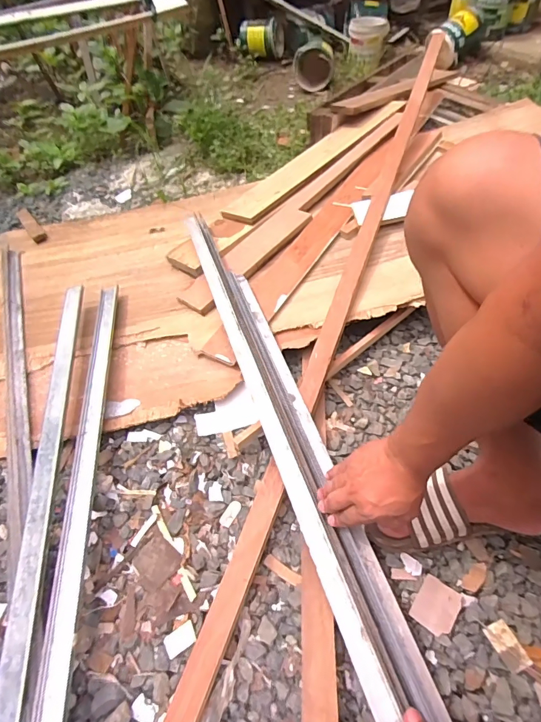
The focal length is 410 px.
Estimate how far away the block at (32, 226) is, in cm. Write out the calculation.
Endpoints: (20, 209), (43, 242)
Actual size ~ 12.1 cm
Size in pixels = sqrt((43 - 20)**2 + (242 - 209)**2) = 40 px
Depth = focal length * actual size / size in pixels = 410 * 12.1 / 40 = 124.0 cm
